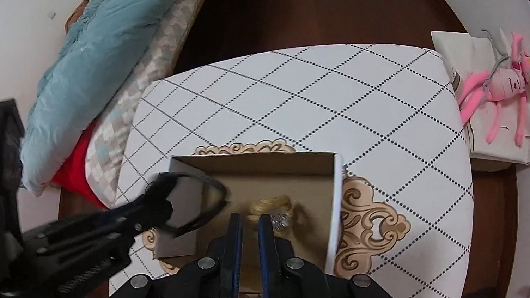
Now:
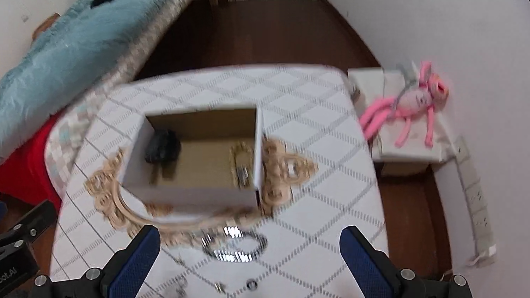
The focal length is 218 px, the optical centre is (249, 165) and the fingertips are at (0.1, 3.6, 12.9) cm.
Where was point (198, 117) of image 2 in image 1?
[252, 157]
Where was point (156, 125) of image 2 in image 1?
[195, 163]
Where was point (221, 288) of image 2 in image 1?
out of view
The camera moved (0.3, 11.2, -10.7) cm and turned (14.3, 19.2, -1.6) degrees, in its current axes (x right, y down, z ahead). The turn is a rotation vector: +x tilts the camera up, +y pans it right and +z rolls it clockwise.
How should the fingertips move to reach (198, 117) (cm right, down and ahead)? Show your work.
In image 1: (252, 157)
Lens distortion: small
Without the rotation = (252, 157) rotated by (-14.3, -19.2, 1.6) degrees = (175, 213)
Parallax in y = 213 - 117 = 96 px
Pixels from centre = 213 - 165 = 48 px
Depth = (focal length * move down - pixels from centre * move ahead) / parallax = (218 * 11.2 - 48 * (-10.7)) / 96 = (2441.6 - (-513.6)) / 96 = 2955.2 / 96 = 30.8 cm
Right of the camera ≈ -7.5 cm
Down from the camera ≈ -6.9 cm
Offset = (right, down, depth) - fingertips = (-7.5, -6.9, 30.8) - (0.1, 3.6, 12.9) = (-7.6, -10.5, 17.9) cm
Would closing now pinch that exact spot? no
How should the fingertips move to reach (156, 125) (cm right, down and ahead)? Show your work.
In image 1: (195, 163)
Lens distortion: small
Without the rotation = (195, 163) rotated by (-14.3, -19.2, 1.6) degrees = (102, 220)
Parallax in y = 220 - 125 = 95 px
Pixels from centre = 220 - 165 = 55 px
Depth = (focal length * move down - pixels from centre * move ahead) / parallax = (218 * 11.2 - 55 * (-10.7)) / 95 = (2441.6 - (-588.5)) / 95 = 3030.1 / 95 = 31.9 cm
Right of the camera ≈ -14.8 cm
Down from the camera ≈ -6.4 cm
Offset = (right, down, depth) - fingertips = (-14.8, -6.4, 31.9) - (0.1, 3.6, 12.9) = (-14.9, -10.0, 19.0) cm
Would closing now pinch that exact spot? no
